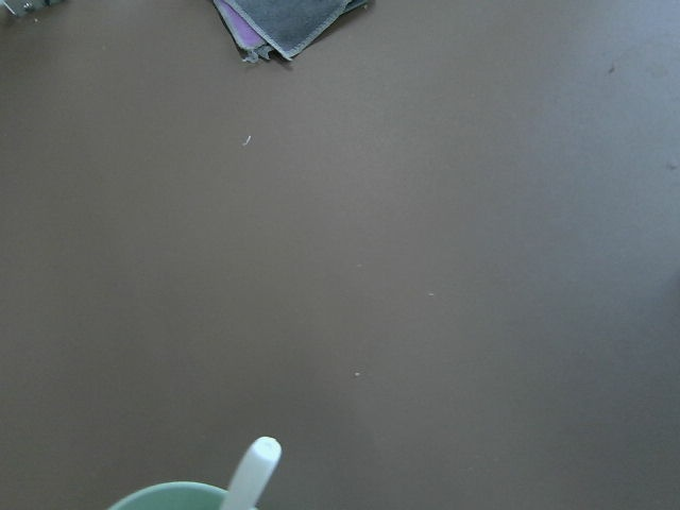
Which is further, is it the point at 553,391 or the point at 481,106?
the point at 481,106

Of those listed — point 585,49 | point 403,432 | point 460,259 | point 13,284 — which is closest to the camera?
point 403,432

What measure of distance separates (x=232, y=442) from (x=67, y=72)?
0.362 metres

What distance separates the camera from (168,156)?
0.409 meters

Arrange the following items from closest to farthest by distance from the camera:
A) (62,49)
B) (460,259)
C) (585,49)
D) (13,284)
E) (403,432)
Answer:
1. (403,432)
2. (460,259)
3. (13,284)
4. (585,49)
5. (62,49)

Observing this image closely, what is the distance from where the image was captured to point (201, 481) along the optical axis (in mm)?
322

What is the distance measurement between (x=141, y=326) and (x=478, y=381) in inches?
9.54

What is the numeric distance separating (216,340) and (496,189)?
236 mm

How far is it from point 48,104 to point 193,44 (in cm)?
14.1

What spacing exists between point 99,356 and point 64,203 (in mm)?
135

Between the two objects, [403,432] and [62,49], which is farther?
[62,49]

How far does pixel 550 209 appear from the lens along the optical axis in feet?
1.191

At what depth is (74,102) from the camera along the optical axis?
1.431 feet

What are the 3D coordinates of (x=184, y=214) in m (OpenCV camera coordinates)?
(-0.124, -0.031, 0.389)

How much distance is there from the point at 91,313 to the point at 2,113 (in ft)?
0.723

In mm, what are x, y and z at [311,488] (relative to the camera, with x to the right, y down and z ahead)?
(-19, 151, 315)

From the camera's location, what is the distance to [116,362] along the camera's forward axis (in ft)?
1.160

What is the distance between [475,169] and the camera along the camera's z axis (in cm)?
38.0

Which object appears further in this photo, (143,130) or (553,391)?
(143,130)

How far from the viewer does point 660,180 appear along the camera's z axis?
363 millimetres

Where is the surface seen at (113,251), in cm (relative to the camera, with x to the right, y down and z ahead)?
(-17.8, -0.2, 38.3)

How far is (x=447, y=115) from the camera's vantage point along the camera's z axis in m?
0.398

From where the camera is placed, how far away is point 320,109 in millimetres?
411
